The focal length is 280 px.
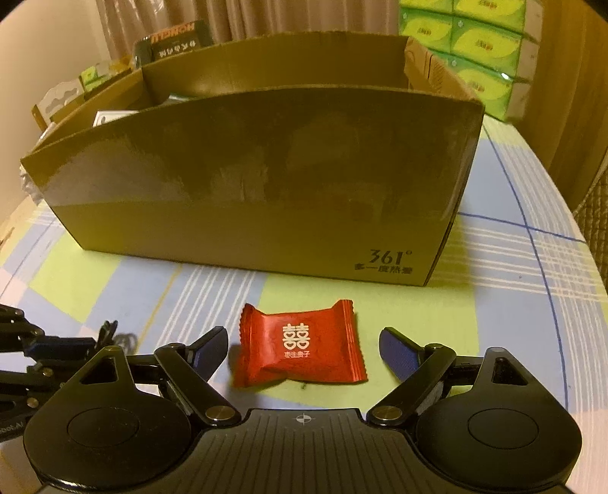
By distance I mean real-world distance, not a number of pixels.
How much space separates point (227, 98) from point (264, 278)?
0.407ft

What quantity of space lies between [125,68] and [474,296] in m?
1.700

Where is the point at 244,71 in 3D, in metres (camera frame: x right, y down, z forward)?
(-0.068, -0.224, 0.273)

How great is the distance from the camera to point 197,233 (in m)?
0.175

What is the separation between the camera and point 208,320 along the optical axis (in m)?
0.178

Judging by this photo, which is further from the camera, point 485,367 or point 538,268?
point 538,268

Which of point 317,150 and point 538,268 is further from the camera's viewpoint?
point 538,268

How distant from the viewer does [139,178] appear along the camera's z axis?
0.465 feet

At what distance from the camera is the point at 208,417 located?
0.056 meters

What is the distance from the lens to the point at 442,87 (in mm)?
125

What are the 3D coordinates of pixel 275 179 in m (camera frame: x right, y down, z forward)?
(-0.013, -0.040, 0.131)

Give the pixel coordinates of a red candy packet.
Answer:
[300,344]

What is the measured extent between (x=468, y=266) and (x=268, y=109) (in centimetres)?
17.3

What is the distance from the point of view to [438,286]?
0.179 m

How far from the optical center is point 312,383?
149mm

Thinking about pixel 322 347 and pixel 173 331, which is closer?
pixel 322 347

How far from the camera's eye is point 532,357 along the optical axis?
136mm

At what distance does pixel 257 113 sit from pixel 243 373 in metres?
0.131

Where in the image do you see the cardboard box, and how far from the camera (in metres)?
[265, 182], 0.133 metres
